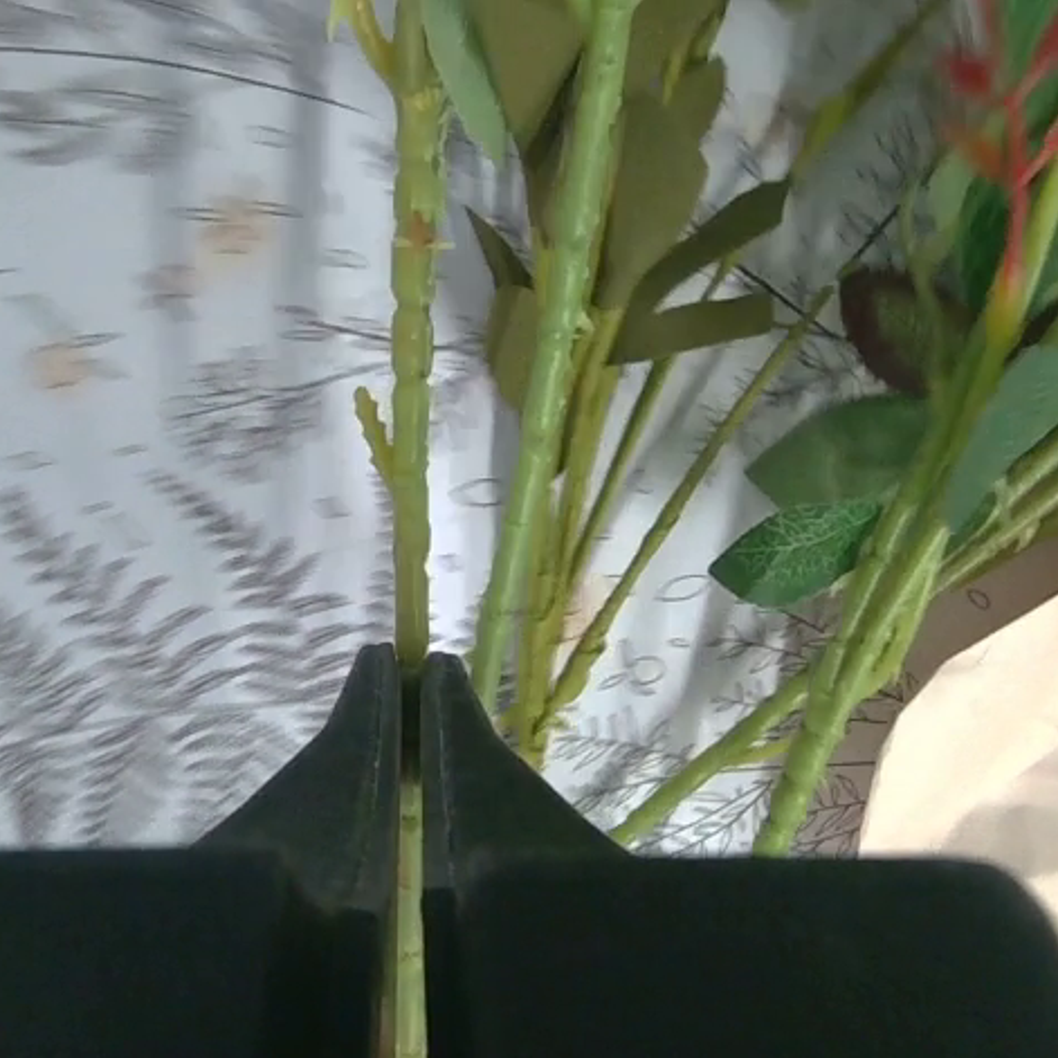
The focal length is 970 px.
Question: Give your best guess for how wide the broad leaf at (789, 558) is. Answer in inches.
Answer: 0.7

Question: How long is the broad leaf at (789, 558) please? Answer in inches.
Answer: 1.2

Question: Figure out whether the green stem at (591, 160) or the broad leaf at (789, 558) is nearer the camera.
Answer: green stem

